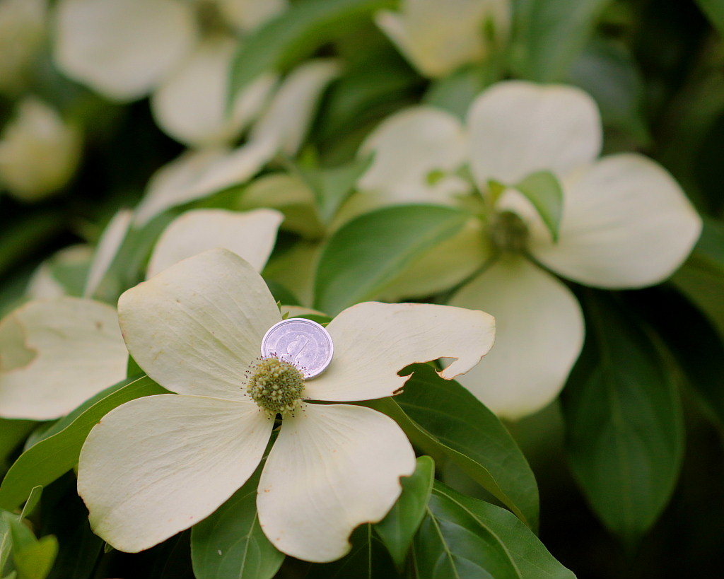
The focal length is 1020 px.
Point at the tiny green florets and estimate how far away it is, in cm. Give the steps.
Location: (276, 387)
Edge pixels: (263, 359), (289, 413)
Span in pixels = √((289 − 263)² + (413 − 359)²) = 60 px
True span ≈ 1.6 cm
Distance from the camera = focal length × true span / span in pixels = 1020 × 1.6 / 60 = 27.2 cm
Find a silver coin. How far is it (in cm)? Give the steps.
Location: (300, 345)
Edge pixels: (266, 333), (331, 356)
Span in pixels = √((331 − 266)² + (356 − 333)²) = 69 px
True span ≈ 1.9 cm
Distance from the camera = focal length × true span / span in pixels = 1020 × 1.9 / 69 = 28.1 cm
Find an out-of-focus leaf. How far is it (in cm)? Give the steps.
Location: (623, 420)
Edge pixels: (609, 299), (633, 544)
Span in pixels = √((633 − 609)² + (544 − 299)²) = 246 px
True span ≈ 9.0 cm
Distance from the camera = focal length × true span / span in pixels = 1020 × 9.0 / 246 = 37.3 cm
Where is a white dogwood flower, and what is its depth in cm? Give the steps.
Location: (235, 425)
Edge pixels: (81, 454), (486, 351)
Span in pixels = √((486 − 81)² + (454 − 351)²) = 418 px
True span ≈ 11.1 cm
Distance from the camera = focal length × true span / span in pixels = 1020 × 11.1 / 418 = 27.1 cm
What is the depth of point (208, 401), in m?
0.275
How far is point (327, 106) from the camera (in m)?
0.502
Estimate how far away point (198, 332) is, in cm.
28.1
